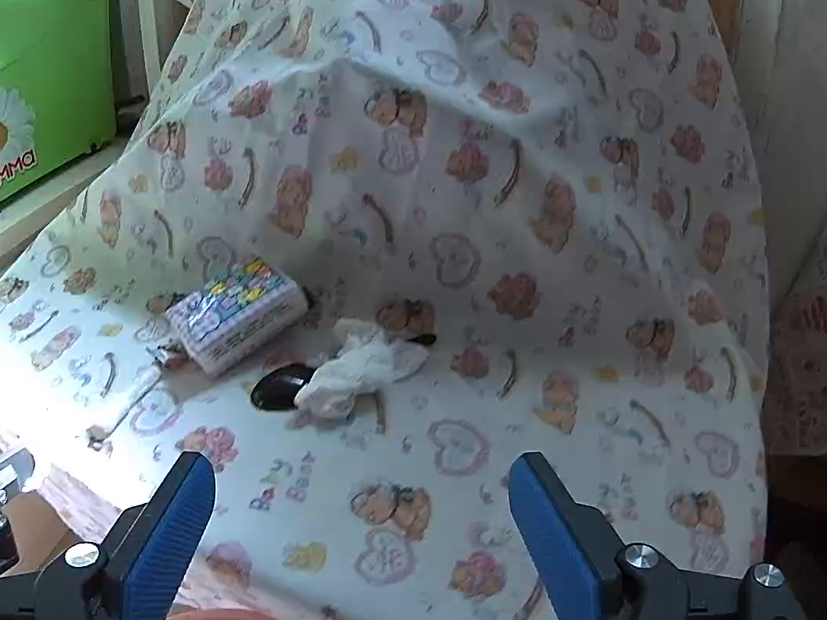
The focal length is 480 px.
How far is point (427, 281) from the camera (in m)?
0.304
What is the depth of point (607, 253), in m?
0.264
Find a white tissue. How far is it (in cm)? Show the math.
Position in the image: (370, 359)
Endpoints: (337, 419), (386, 332)
Size in the image = sqrt((386 - 337)^2 + (419 - 332)^2) = 100 px
Actual size: about 5.7 cm
Depth = focal length * actual size / size in the image = 480 * 5.7 / 100 = 27.4 cm
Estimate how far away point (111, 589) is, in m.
0.064
